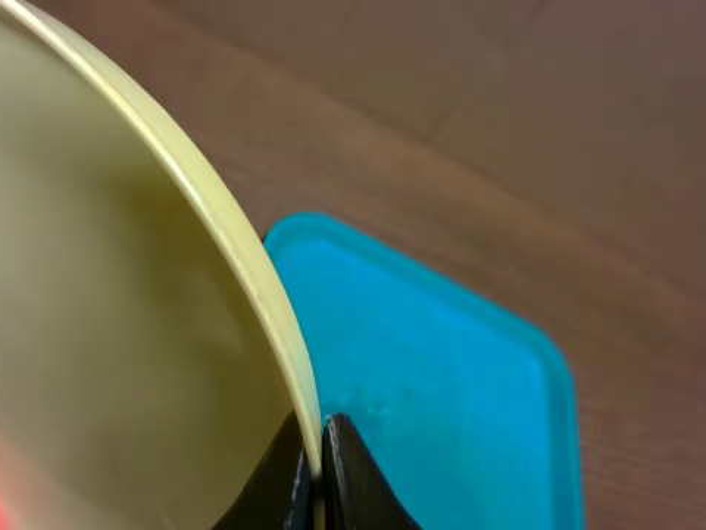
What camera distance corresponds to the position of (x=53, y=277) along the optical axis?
10.6 cm

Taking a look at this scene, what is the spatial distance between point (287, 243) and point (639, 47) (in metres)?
0.375

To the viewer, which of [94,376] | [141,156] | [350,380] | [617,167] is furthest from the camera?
[617,167]

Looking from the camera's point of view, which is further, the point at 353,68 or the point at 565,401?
the point at 353,68

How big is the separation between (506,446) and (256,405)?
1.110 feet

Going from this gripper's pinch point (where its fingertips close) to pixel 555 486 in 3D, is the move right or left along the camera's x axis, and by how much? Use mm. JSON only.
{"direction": "right", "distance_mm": 166}

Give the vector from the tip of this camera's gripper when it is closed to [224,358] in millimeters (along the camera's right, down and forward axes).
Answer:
(-20, -15, 5)

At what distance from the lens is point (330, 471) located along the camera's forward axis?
0.226 feet

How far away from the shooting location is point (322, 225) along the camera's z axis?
15.73 inches

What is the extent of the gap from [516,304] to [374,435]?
0.754 ft

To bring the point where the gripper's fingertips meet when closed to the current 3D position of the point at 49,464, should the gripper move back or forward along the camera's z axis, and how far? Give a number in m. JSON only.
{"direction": "forward", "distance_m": 0.027}

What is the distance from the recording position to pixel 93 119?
8.6 centimetres

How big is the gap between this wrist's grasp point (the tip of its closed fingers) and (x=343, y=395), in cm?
25.1

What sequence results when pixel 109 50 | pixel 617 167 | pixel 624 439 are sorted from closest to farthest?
pixel 109 50, pixel 624 439, pixel 617 167

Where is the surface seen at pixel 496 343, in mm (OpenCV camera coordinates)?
(128, 71, 440)

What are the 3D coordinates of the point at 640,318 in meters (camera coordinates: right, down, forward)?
(0.339, 0.063, 0.588)

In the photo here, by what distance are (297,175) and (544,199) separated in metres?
0.333

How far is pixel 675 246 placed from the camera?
2.091 ft

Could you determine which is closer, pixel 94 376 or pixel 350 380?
pixel 94 376

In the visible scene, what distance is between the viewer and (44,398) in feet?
0.386

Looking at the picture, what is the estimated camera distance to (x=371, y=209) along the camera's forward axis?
0.460 metres

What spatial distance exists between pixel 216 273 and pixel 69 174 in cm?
3.7

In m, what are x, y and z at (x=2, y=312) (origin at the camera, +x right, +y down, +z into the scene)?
(-0.089, 0.012, 0.113)

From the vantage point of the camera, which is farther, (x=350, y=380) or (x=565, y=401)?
(x=565, y=401)

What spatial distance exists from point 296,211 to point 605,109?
342 mm

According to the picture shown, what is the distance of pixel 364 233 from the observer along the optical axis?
0.438 metres

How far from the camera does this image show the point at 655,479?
457mm
